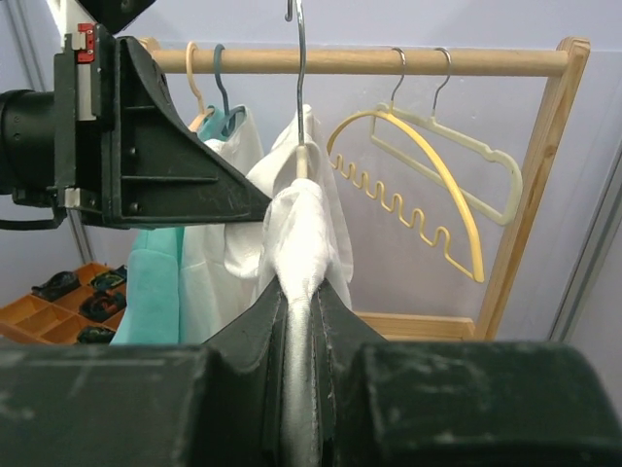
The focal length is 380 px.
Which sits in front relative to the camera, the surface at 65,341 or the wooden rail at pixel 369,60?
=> the wooden rail at pixel 369,60
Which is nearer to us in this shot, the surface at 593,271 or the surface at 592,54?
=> the surface at 592,54
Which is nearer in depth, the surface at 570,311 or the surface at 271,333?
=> the surface at 271,333
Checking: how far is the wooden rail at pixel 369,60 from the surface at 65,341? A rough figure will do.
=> 78 cm
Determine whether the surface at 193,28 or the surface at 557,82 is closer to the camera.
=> the surface at 557,82
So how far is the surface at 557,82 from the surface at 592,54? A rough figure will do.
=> 20 cm
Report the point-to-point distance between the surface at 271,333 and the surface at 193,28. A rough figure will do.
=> 81 cm
